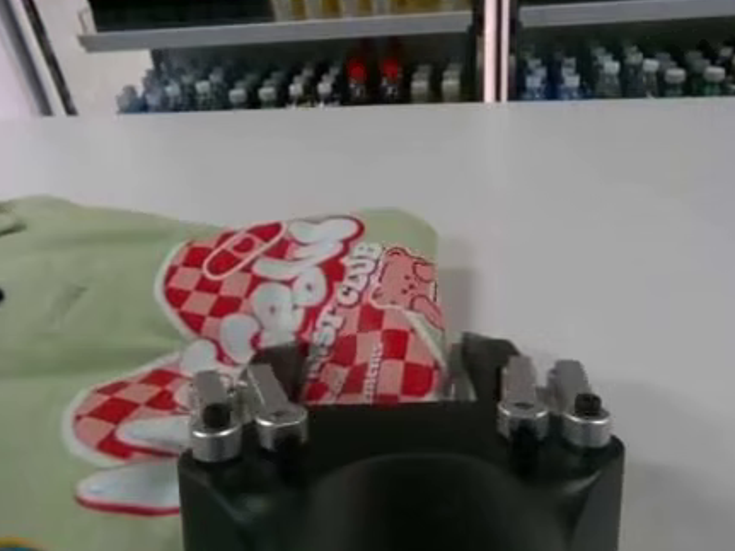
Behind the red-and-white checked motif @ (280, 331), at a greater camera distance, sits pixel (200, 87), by 113.2 cm.
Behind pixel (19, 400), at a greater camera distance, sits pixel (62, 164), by 21.5 cm.
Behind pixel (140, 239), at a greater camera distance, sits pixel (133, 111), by 112.1 cm.
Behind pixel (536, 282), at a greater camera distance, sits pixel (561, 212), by 4.8 cm.
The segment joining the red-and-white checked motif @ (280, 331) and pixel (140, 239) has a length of 11.7 cm.
